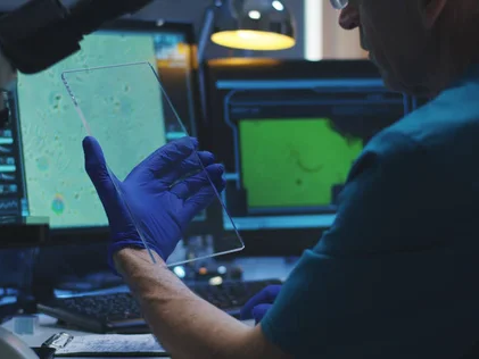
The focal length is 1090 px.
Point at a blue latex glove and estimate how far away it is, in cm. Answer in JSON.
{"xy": [154, 194], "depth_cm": 129.9}
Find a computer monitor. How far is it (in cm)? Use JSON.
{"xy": [294, 139], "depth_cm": 172.7}
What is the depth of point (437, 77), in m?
1.18
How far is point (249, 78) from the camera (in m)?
1.73
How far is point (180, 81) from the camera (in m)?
1.69
